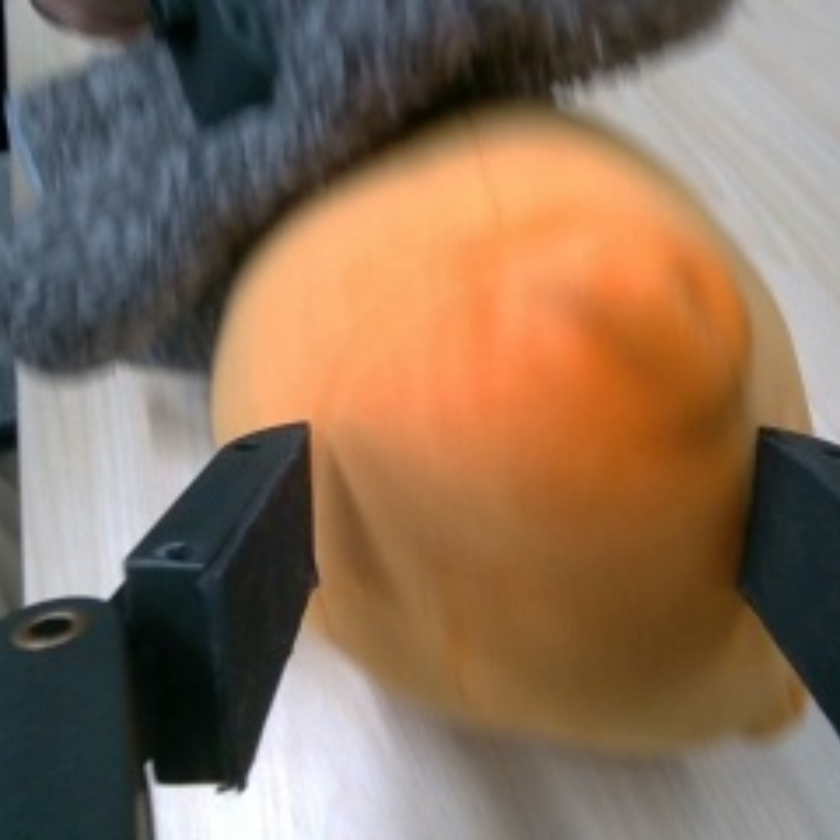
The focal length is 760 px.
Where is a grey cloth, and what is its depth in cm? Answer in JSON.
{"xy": [96, 288], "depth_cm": 13.7}
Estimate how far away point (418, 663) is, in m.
0.124
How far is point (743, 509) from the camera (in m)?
0.099
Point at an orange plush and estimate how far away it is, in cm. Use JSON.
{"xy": [502, 313], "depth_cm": 10.5}
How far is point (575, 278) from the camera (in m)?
0.090
